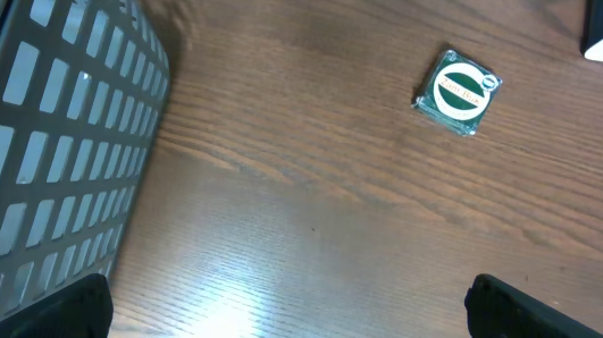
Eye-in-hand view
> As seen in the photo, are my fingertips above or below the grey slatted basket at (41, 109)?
Below
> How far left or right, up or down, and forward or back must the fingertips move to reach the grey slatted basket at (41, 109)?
Left 4.8 in, then up 0.7 in, then forward 4.1 in
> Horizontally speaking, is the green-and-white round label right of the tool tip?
Yes
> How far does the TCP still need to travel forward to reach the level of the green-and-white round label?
Around 11.2 in
